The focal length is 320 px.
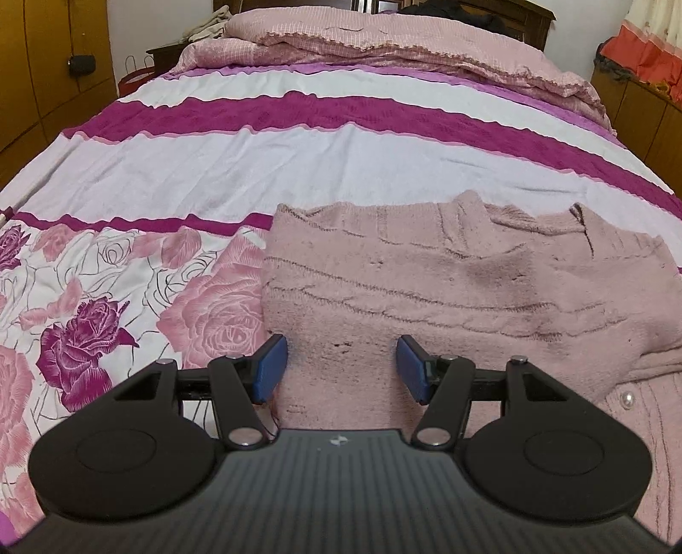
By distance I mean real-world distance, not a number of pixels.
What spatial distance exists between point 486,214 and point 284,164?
0.672 feet

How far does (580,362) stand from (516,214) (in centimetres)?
16.4

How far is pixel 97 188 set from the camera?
282mm

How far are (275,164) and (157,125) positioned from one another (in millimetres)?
280

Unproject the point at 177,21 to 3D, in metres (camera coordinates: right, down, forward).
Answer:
(-1.091, -1.651, 1.440)

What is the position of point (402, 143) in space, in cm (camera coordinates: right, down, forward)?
(7.7, -15.5, 37.4)

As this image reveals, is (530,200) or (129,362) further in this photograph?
(530,200)

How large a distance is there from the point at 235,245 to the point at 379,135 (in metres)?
0.255

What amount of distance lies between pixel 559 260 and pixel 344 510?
0.913ft

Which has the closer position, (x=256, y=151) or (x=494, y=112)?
(x=256, y=151)

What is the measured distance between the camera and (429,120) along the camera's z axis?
18.32 inches

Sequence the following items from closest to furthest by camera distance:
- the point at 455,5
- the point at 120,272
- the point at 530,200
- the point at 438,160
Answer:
the point at 120,272 < the point at 530,200 < the point at 438,160 < the point at 455,5

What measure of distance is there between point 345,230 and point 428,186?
0.121 metres

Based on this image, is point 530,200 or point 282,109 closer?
point 530,200

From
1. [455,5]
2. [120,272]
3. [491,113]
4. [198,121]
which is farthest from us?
[455,5]

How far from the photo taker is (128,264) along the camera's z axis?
0.681 feet

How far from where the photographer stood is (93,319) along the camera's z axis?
16.9 centimetres

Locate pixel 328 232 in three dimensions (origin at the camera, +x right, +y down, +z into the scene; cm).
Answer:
(-0.9, -2.5, 22.8)

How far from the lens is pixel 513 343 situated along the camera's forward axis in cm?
17.2

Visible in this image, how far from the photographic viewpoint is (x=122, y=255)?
0.213 metres

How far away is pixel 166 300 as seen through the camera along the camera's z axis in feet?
0.618

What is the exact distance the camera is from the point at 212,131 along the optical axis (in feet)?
1.285

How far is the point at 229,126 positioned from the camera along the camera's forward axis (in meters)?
0.401
